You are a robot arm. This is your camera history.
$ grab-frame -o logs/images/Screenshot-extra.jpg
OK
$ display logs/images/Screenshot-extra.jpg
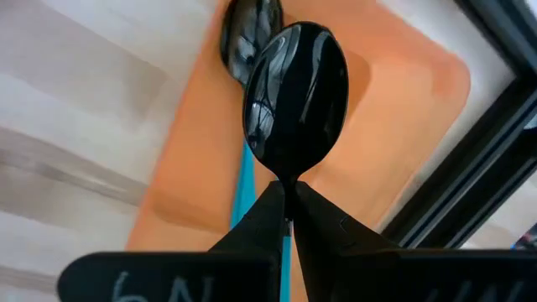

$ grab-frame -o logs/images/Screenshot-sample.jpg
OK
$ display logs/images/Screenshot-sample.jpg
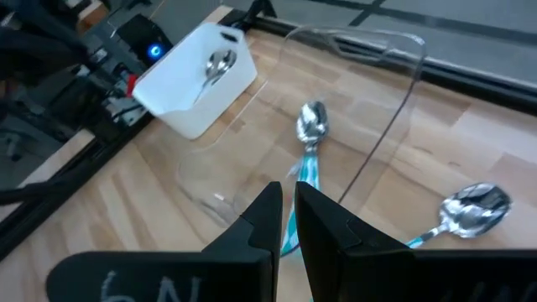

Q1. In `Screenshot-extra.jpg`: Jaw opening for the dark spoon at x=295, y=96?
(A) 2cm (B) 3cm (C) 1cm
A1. B

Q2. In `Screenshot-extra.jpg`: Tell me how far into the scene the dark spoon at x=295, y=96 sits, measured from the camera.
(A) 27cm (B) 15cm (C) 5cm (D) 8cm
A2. D

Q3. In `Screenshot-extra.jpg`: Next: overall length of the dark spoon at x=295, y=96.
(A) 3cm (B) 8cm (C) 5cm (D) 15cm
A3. C

